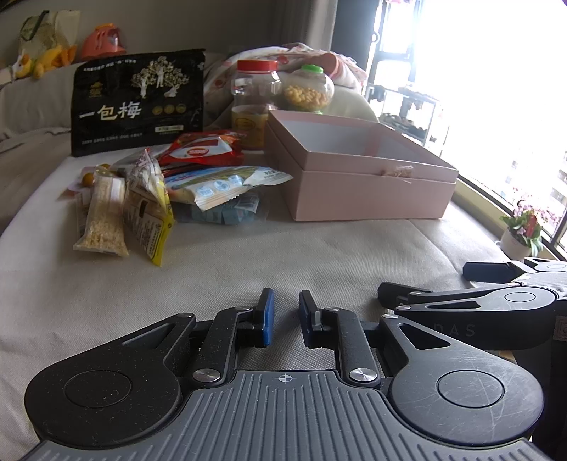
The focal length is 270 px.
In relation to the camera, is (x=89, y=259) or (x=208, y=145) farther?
(x=208, y=145)

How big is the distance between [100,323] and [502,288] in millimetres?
239

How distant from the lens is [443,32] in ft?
5.700

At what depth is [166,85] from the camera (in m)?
0.359

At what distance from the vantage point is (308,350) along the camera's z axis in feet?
0.461

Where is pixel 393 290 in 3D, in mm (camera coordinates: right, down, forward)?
(72, 37, 162)

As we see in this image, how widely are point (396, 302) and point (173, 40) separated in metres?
1.278

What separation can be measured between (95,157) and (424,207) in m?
0.473

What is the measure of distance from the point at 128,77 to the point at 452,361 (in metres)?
0.498

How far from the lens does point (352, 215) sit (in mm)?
258

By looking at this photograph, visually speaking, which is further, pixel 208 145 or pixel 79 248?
pixel 208 145

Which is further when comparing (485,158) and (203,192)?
(485,158)

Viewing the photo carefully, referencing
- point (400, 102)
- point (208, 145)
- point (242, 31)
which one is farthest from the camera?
point (400, 102)

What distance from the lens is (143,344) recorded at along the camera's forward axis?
7.3 cm

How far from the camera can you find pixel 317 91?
1.310ft

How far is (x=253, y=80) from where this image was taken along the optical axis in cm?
35.9

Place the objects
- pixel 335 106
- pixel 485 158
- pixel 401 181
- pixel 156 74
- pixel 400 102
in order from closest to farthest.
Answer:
1. pixel 401 181
2. pixel 156 74
3. pixel 335 106
4. pixel 485 158
5. pixel 400 102

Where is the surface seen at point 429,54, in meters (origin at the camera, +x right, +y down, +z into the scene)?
(1.525, -1.888, 1.995)

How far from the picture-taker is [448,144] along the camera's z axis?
2079 mm

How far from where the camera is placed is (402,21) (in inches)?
78.67

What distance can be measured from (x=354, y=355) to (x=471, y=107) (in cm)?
271.4

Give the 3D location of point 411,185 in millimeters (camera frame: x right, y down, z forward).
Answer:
(134, -51, 253)

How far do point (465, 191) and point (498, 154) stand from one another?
0.501 m
